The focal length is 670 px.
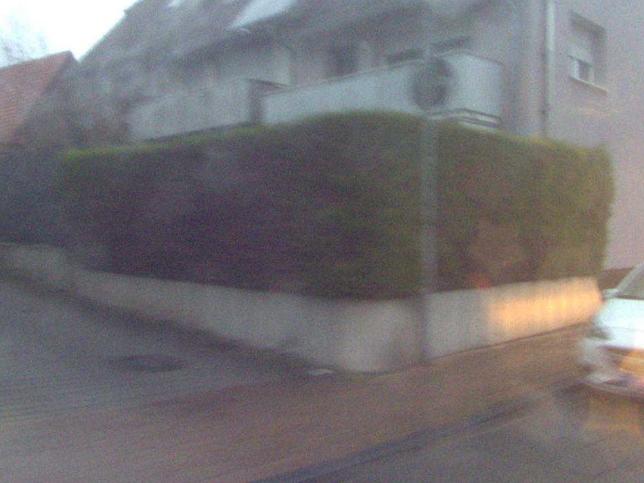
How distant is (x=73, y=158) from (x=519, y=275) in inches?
290

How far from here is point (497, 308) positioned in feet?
31.7

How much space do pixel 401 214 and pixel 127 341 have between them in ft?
11.8

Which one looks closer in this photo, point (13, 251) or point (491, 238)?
point (491, 238)

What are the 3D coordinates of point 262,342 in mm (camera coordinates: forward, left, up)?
(8557, 763, -1240)

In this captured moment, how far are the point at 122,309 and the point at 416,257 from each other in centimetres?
484

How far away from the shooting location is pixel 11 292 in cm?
1095

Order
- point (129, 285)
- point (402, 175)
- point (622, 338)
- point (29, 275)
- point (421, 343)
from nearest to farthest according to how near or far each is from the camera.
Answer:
point (622, 338)
point (402, 175)
point (421, 343)
point (129, 285)
point (29, 275)

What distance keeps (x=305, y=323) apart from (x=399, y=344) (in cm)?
111

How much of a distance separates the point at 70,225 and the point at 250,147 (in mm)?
4817

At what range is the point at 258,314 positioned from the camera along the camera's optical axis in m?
8.65

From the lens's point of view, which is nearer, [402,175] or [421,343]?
[402,175]

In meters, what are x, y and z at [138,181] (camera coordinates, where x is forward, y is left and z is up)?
(10.01, 2.81, 0.90)

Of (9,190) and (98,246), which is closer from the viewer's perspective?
(98,246)

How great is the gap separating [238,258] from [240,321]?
31.6 inches

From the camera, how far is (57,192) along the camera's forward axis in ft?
38.4

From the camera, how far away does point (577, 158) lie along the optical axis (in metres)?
10.9

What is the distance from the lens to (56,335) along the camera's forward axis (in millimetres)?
7933

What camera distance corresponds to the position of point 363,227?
7.51 metres

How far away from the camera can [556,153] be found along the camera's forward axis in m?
10.6

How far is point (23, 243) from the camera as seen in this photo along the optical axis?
13349 millimetres

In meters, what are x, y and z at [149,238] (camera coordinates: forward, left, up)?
(10.06, 2.64, 0.04)

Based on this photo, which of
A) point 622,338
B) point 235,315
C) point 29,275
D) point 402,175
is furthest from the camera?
point 29,275
